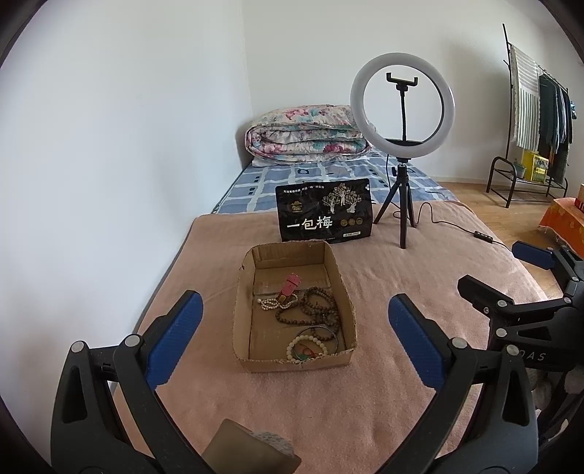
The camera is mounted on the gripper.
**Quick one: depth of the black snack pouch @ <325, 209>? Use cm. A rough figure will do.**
around 55 cm

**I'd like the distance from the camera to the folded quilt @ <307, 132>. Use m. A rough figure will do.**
around 1.17 m

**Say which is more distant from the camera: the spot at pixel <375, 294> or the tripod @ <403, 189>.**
the tripod @ <403, 189>

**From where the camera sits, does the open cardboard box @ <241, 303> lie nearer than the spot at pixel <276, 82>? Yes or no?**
yes

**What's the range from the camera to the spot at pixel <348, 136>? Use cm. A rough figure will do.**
around 117 cm

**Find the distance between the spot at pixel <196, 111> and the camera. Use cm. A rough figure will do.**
around 67 cm

